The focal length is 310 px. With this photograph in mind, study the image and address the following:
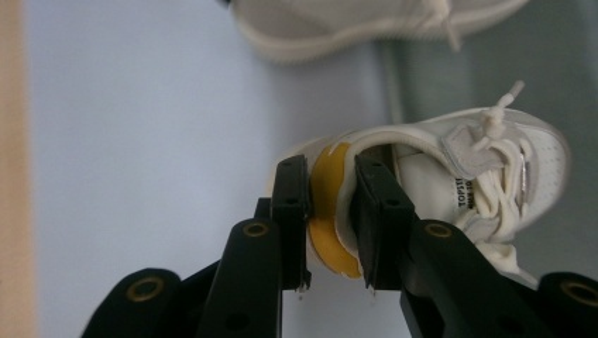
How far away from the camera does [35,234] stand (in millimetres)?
165

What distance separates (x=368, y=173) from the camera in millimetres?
91

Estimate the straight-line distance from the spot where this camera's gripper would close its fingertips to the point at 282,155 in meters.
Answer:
0.086

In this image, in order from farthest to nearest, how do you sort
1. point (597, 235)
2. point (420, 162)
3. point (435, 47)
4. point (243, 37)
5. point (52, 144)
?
point (597, 235) → point (435, 47) → point (243, 37) → point (52, 144) → point (420, 162)

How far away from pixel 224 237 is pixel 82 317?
85 millimetres

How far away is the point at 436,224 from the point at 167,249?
154 millimetres

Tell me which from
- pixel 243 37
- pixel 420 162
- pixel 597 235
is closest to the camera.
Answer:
pixel 420 162

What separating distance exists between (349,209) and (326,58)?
145 mm

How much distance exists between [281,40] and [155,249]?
153 mm

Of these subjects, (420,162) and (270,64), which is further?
(270,64)

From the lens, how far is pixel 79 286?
165 mm

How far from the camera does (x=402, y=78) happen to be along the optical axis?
8.69 inches

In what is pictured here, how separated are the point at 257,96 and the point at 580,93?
282mm

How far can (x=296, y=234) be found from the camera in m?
0.078

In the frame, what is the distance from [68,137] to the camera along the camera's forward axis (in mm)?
170

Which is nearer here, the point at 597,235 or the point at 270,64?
the point at 270,64

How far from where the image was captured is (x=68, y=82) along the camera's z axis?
0.173 m

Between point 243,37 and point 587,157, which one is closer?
point 243,37

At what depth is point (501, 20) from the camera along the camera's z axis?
25.2cm

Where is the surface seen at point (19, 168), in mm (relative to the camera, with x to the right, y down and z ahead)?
(-153, 0, 166)

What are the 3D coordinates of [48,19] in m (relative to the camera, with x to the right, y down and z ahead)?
(-0.143, -0.086, 0.174)

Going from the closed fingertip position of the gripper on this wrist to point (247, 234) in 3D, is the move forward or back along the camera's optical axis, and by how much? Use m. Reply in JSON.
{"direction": "back", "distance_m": 0.042}

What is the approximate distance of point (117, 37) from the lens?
0.181 m

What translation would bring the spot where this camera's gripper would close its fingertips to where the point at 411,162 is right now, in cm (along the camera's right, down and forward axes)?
(3.9, -0.9, 1.9)

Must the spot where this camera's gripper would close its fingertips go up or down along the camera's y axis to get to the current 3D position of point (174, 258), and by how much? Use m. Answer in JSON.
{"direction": "down", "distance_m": 0.045}

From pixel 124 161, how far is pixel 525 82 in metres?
0.306

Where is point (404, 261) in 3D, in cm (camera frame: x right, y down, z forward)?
(2.5, 2.2, 7.3)
